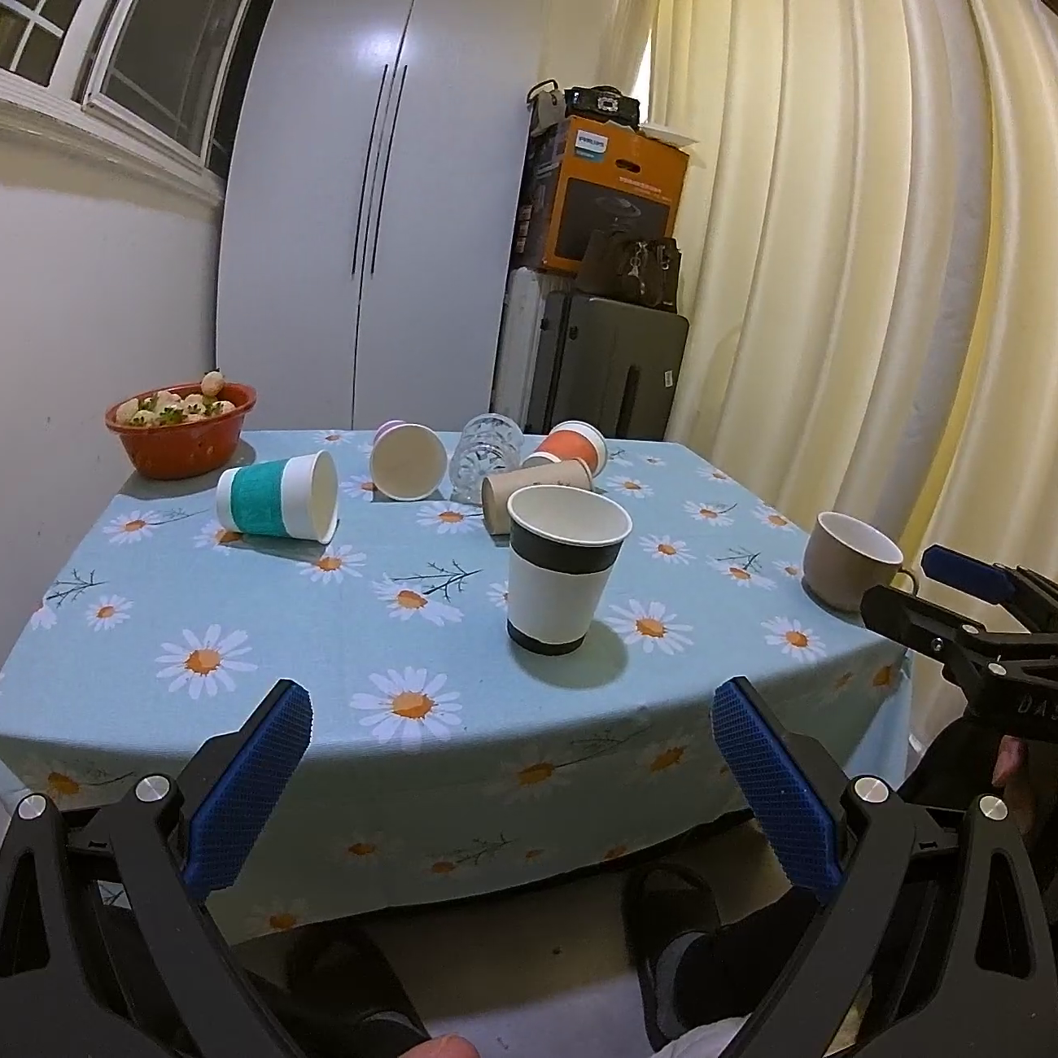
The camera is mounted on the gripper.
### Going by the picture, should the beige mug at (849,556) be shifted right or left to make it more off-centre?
right

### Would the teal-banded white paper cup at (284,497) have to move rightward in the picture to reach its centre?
yes

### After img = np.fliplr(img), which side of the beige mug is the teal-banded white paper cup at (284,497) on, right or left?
right

